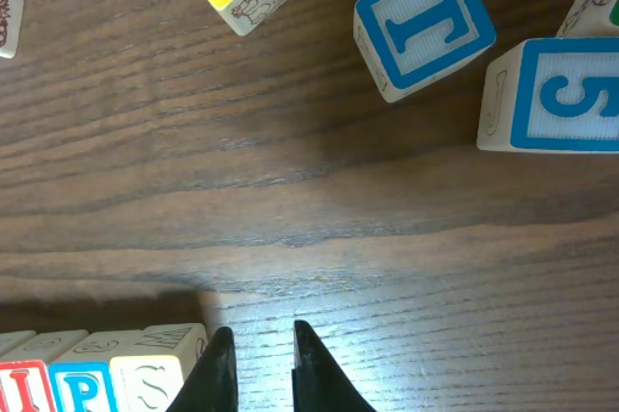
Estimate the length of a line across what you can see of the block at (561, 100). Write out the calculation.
Real size ≈ 3.0 cm
Opposite edges: (561, 39), (561, 152)
Apparent size = 152 - 39 = 113 px
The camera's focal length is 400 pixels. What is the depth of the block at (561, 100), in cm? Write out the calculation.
Depth = focal length · real size / apparent size = 400 · 3.0 / 113 = 10.6 cm
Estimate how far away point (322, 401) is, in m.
0.06
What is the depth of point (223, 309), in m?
0.17
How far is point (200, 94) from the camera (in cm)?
16.2
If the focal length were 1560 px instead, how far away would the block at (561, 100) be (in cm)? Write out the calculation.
Depth = focal length · real size / apparent size = 1560 · 3.0 / 113 = 41.4 cm
